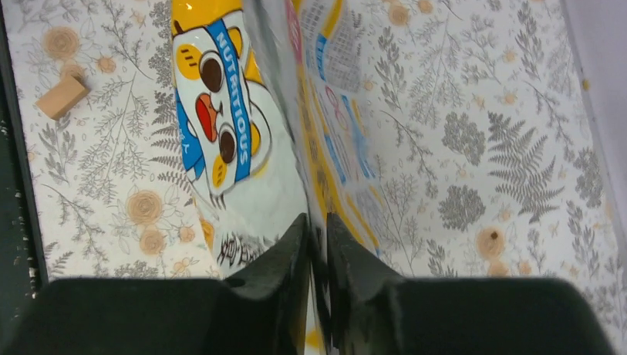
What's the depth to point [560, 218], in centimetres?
~43.3 cm.

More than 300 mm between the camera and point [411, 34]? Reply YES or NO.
YES.

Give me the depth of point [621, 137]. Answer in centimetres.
~43.3 cm.

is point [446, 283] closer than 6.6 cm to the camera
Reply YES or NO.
YES.

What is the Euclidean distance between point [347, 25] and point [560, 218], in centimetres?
~37.8 cm.

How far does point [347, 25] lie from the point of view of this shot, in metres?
~0.423 m.

